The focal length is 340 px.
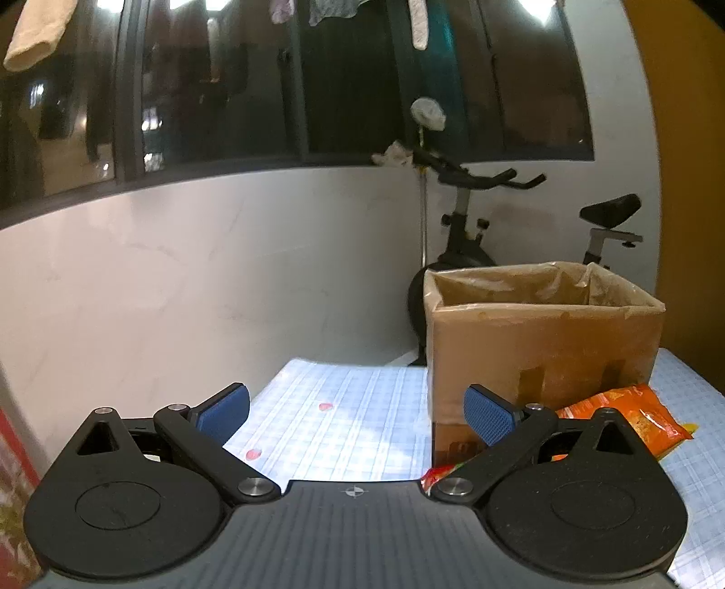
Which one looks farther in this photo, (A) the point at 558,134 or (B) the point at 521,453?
(A) the point at 558,134

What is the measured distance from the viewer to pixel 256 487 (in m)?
0.06

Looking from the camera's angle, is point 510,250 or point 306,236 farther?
point 510,250

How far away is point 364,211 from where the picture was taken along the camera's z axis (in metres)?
1.42

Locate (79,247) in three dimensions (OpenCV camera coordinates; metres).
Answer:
(-0.803, -0.153, 0.732)

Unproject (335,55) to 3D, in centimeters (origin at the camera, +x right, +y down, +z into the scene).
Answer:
(-10.0, -116.8, 130.8)

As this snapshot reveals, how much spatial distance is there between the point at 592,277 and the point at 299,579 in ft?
1.72

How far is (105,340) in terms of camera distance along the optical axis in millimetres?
808

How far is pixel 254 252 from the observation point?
1.12 meters

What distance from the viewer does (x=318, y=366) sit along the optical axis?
69.5 centimetres

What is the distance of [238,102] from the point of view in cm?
110.2

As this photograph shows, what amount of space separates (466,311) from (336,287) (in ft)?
3.55

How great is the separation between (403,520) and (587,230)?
141.5 centimetres

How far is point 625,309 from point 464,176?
0.99m

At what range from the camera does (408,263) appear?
1.62 meters

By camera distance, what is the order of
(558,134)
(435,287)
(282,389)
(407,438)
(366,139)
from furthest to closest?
(366,139)
(558,134)
(282,389)
(407,438)
(435,287)

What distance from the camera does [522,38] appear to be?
105.0 cm
